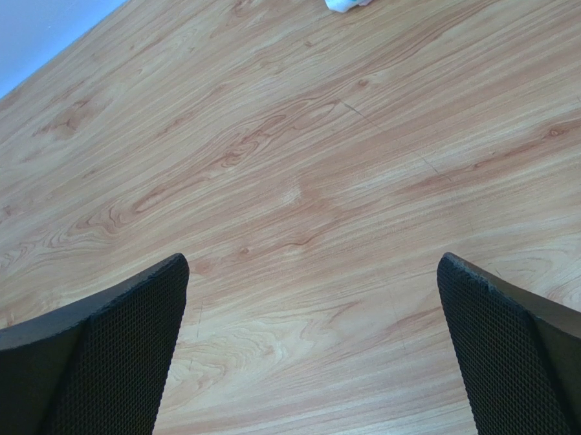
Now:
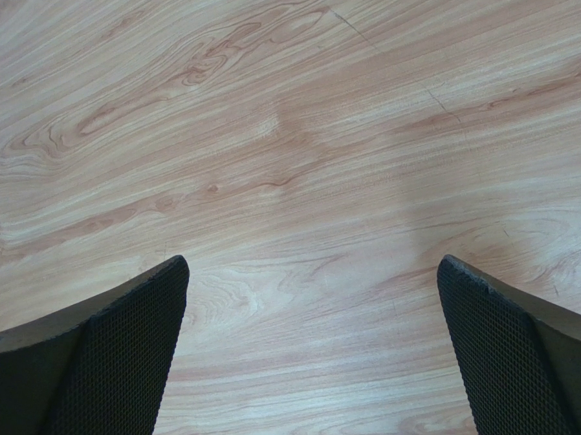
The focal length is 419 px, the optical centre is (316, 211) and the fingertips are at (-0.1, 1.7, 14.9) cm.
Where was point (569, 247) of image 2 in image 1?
[555, 281]
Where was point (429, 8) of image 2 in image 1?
[420, 94]
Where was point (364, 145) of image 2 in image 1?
[372, 206]
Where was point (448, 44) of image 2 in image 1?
[436, 121]
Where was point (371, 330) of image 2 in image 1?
[385, 370]
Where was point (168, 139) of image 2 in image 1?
[208, 212]
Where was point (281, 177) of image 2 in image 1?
[303, 237]
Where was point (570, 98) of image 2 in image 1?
[540, 156]
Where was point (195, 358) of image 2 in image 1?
[224, 408]
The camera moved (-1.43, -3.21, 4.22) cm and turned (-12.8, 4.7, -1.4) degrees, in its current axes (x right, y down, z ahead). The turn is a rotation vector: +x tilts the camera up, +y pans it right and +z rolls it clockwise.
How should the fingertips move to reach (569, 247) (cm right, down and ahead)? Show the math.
Match in image 1: (555, 281)
Lens distortion: small
Without the rotation = (555, 281) rotated by (12.8, -4.7, 1.4) degrees = (508, 191)
Shift in x = 508 − 569 = -61 px
Pixels from centre = 508 − 316 = 192 px
Depth = (focal length × move right − pixels from centre × move ahead) ÷ shift = (419 × (-1.43) − 192 × 4.22) ÷ (-61) = (-599.17 − 810.24) ÷ (-61) = -1409.41 ÷ (-61) = 23.1 cm
Right of the camera ≈ 14.1 cm
Down from the camera ≈ 2.0 cm
From the fingertips = (right, down, depth) − fingertips = (14.1, 2.0, 23.1) − (-0.1, 1.7, 14.9) = (14.2, 0.3, 8.2) cm
Is that point where the fingertips would close? no
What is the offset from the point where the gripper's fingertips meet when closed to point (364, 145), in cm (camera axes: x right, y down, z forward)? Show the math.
Match in image 1: (372, 206)
Lens distortion: small
Without the rotation = (372, 206) rotated by (12.8, -4.7, 1.4) degrees = (340, 112)
Shift in y = 112 − 145 = -33 px
Pixels from centre = 112 − 211 = -99 px
Depth = (focal length × move down − pixels from centre × move ahead) ÷ shift = (419 × (-3.21) − (-99) × 4.22) ÷ (-33) = (-1344.99 − (-417.78)) ÷ (-33) = -927.21 ÷ (-33) = 28.1 cm
Right of the camera = (x − centre x) × depth ÷ focal length = (364 − 316) × 28.1 ÷ 419 = 3.2 cm
Down from the camera = (y − centre y) × depth ÷ focal length = (145 − 211) × 28.1 ÷ 419 = -4.4 cm
From the fingertips = (right, down, depth) − fingertips = (3.2, -4.4, 28.1) − (-0.1, 1.7, 14.9) = (3.3, -6.1, 13.2) cm
Is that point where the fingertips would close? no
